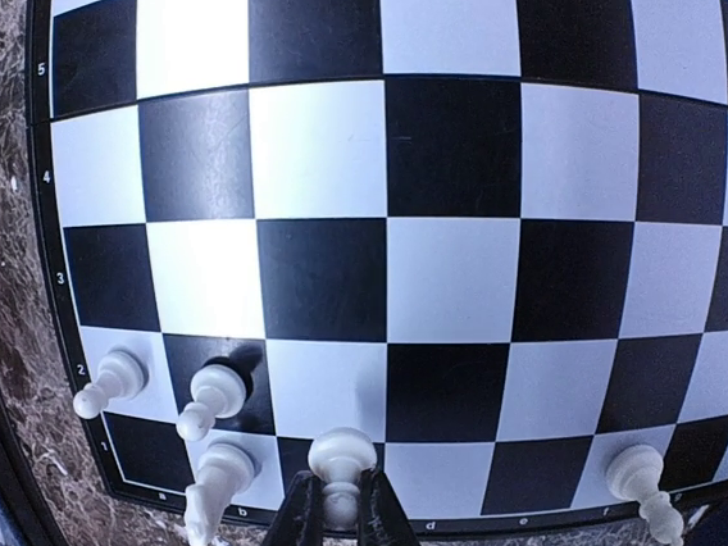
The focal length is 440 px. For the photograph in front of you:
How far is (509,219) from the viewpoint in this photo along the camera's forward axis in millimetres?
99

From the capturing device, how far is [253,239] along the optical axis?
0.105m

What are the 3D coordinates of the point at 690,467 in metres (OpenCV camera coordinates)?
(0.117, 0.068, 0.116)

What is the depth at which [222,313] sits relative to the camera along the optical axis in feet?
0.363

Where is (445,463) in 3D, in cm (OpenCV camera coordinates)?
(2.4, 5.5, 11.9)

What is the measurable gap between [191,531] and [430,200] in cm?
10.4

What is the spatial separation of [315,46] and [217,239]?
52 mm

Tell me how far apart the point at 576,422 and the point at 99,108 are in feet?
0.524

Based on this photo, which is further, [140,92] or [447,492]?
[447,492]

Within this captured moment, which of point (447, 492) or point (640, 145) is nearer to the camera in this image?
point (640, 145)

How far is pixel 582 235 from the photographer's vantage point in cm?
9.8

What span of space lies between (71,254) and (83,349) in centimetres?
3.1

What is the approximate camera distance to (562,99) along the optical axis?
0.296 ft

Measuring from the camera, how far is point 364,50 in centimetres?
9.1

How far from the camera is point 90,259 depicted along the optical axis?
0.110 meters

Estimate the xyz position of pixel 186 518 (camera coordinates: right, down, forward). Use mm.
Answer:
(-47, 66, 99)

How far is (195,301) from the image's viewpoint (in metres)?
0.111

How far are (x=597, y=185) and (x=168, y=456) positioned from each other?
5.91 inches

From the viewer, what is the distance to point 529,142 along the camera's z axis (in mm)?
94

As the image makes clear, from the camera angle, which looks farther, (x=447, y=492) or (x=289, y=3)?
(x=447, y=492)

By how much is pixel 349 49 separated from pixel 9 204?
0.135 metres
